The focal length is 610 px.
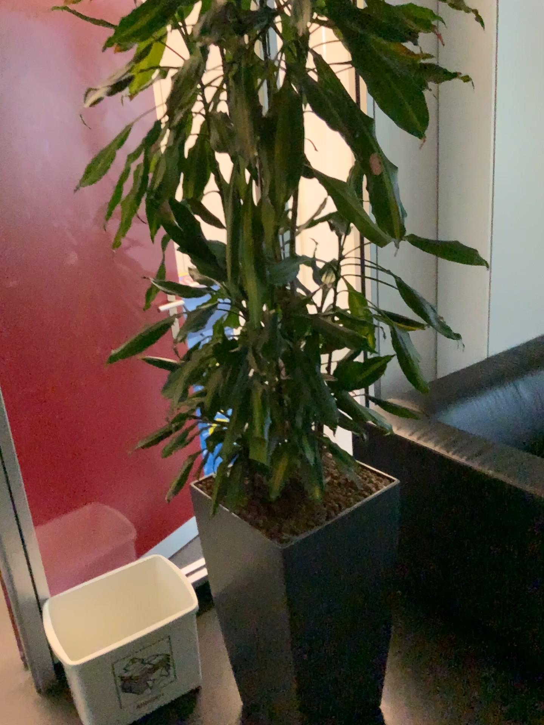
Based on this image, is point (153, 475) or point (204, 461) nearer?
point (204, 461)

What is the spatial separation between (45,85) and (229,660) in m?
1.79

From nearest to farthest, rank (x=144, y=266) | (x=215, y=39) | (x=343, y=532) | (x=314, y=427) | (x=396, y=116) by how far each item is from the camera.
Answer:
(x=396, y=116)
(x=215, y=39)
(x=314, y=427)
(x=343, y=532)
(x=144, y=266)

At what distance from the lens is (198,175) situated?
1264 mm

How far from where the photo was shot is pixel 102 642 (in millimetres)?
1946

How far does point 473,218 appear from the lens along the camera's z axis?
2480 mm

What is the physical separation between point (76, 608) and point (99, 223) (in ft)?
4.13

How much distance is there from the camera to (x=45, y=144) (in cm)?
184

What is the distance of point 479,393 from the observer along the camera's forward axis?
2307mm

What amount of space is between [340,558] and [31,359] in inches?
43.5

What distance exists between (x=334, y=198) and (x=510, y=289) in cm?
169

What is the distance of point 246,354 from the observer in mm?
1168

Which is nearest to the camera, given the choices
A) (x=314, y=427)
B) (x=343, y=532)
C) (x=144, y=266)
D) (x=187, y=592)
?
(x=314, y=427)

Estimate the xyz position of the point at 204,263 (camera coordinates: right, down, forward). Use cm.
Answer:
(-14, -19, 128)

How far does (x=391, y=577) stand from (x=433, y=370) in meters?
1.19

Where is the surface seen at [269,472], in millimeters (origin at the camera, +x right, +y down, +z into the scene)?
(-4, 265, 1354)

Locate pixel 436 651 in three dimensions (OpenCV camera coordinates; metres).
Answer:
(0.53, 0.94, 1.93)

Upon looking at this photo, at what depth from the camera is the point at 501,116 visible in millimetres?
2377

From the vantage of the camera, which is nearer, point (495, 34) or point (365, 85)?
point (365, 85)

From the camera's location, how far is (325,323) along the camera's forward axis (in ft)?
4.19

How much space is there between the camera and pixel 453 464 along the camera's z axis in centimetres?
181

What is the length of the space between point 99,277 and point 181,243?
3.03ft
